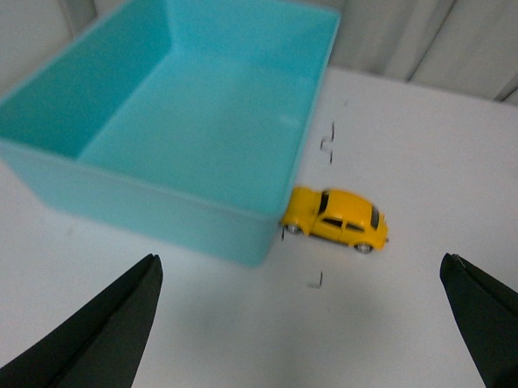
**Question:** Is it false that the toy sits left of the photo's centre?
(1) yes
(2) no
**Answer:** 1

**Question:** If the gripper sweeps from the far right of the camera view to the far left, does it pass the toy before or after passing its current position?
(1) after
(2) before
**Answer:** 2

